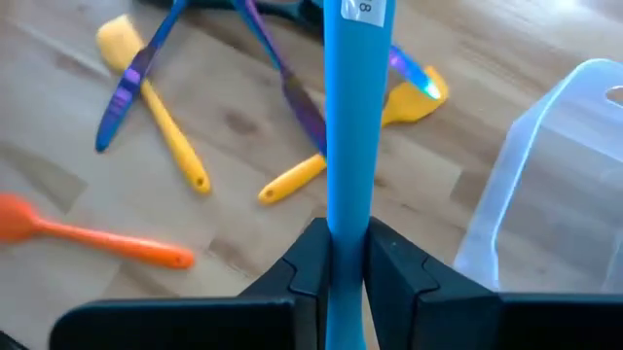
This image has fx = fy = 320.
Prompt: What's the range from the camera to pixel 142,215?
Options: 27.9 centimeters | 16.2 centimeters
Response: 27.9 centimeters

Prompt: What's the range from the camera to the light blue utensil near 348,116?
Options: 7.5 centimeters | 5.0 centimeters
Response: 7.5 centimeters

Prompt: What's the range from the camera to pixel 280,204?
Options: 28.3 centimeters | 82.5 centimeters | 48.3 centimeters
Response: 28.3 centimeters

Prompt: What's the range from the camera to pixel 480,202?
Options: 60.5 centimeters | 13.6 centimeters | 28.7 centimeters | 6.5 centimeters
Response: 28.7 centimeters

Prompt: What's the range from the camera to pixel 10,207?
Options: 60.8 centimeters | 91.2 centimeters | 40.5 centimeters | 27.0 centimeters
Response: 27.0 centimeters

Prompt: What's the range from the camera to pixel 129,87?
Options: 29.5 centimeters | 20.0 centimeters
Response: 29.5 centimeters

Prompt: What's the z-distance of pixel 199,155 from the camera?
Options: 83.8 centimeters | 141.9 centimeters | 29.2 centimeters | 49.4 centimeters
Response: 29.2 centimeters

